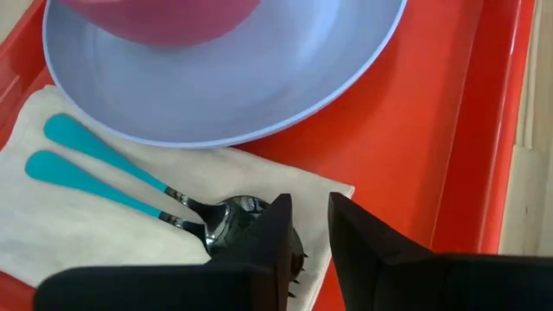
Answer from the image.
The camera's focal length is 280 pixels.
[request] If the camera image is displayed rotated a half-turn, which side, right or left, would the blue handle at (x=66, y=132) be on relative to the spoon at (x=227, y=217)?
[reply] right
[request] Reading across the image the way English is read, which one comes later, the spoon at (x=227, y=217) or the blue handle at (x=66, y=132)?
[reply] the spoon
